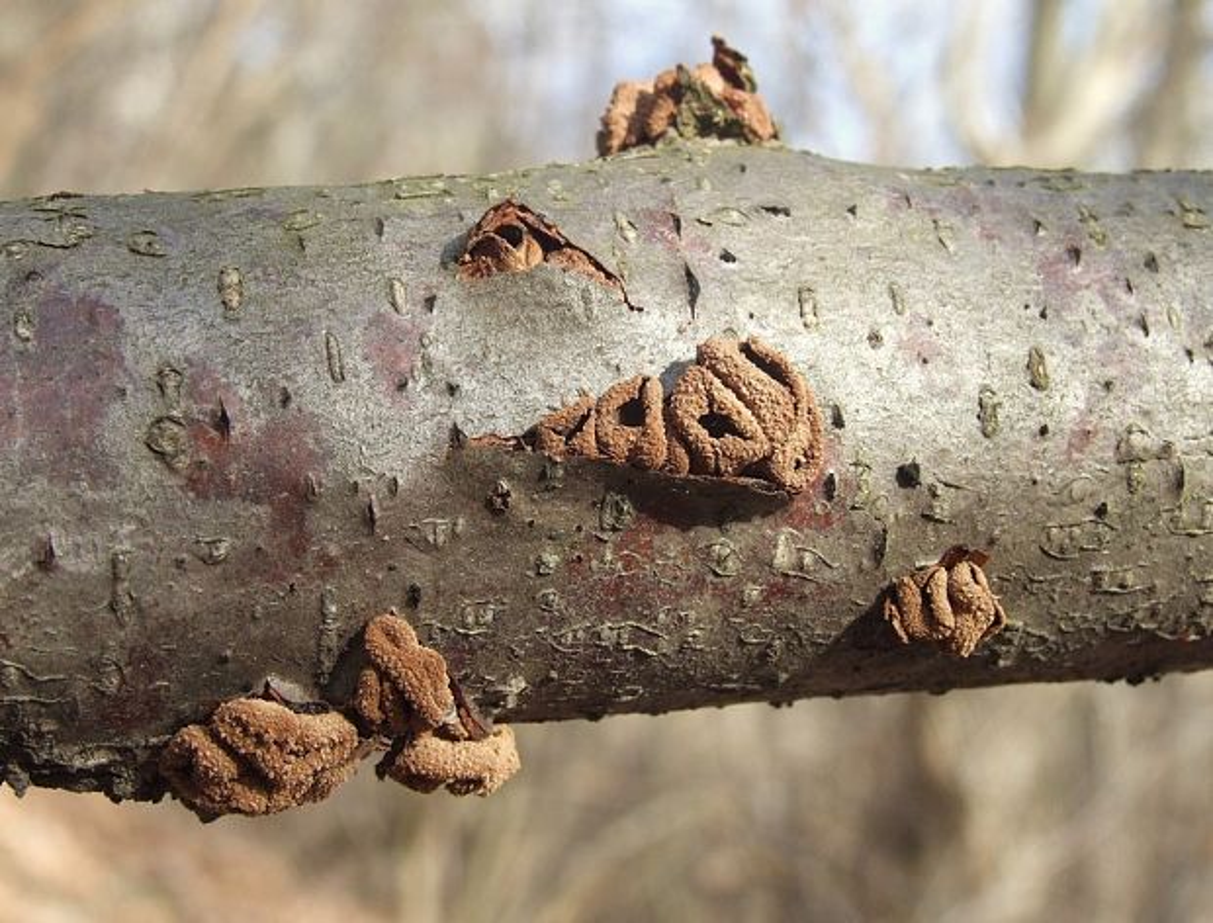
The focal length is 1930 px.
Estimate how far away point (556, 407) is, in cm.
14.0
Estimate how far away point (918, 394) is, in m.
0.147
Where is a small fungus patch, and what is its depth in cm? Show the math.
Location: (331, 744)
Opposite edges: (159, 767), (507, 728)
Apparent size = √((507 − 159)² + (767 − 728)²) = 350 px
True size ≈ 2.6 cm
Distance from the camera = focal length × true size / apparent size = 1930 × 2.6 / 350 = 14.3 cm
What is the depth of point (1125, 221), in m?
0.160
